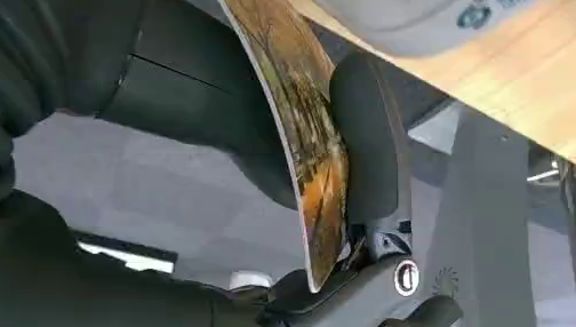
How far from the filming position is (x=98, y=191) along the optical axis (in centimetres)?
199.7

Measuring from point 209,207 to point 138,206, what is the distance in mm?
282

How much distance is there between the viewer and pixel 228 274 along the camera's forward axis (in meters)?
2.711

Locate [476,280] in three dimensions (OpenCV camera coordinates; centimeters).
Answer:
(42.3, 26.3, 105.3)

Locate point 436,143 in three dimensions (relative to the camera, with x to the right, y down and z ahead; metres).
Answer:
(0.443, -0.060, 1.437)

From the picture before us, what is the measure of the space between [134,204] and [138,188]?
14.3 cm

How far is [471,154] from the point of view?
1.219 meters

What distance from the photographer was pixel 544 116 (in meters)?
0.198

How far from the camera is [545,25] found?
0.159 m

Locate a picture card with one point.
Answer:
(304, 137)

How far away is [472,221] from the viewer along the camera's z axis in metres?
1.125

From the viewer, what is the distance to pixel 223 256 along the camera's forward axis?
2.499m

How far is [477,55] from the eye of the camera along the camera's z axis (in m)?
0.175
